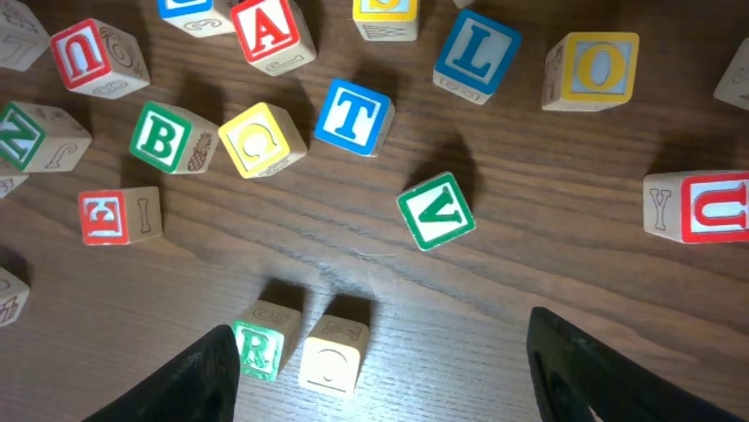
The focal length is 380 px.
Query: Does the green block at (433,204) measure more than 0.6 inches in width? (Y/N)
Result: Y
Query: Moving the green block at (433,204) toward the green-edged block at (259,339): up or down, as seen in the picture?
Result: down
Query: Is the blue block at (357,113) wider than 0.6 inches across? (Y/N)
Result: Y
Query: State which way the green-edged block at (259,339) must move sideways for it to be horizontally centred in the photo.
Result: right
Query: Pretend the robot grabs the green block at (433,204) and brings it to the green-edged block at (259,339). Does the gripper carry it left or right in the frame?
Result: left
